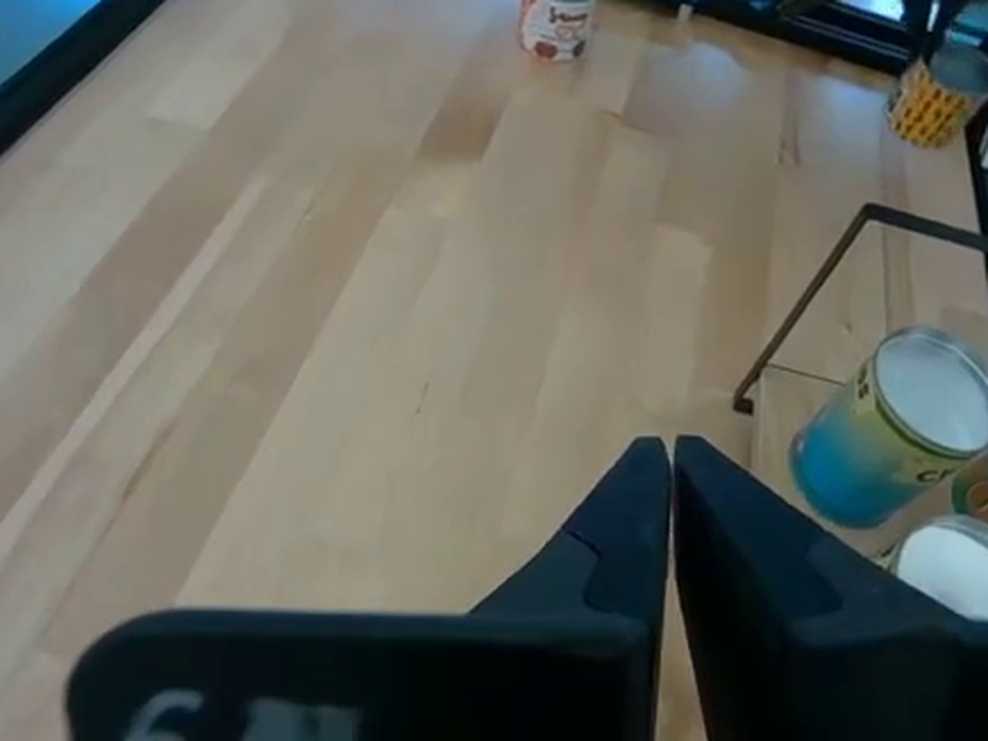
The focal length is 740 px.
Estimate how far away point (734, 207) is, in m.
0.595
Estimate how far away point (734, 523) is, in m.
0.076
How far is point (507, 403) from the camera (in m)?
0.454
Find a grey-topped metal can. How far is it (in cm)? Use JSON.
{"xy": [918, 412], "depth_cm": 33.5}
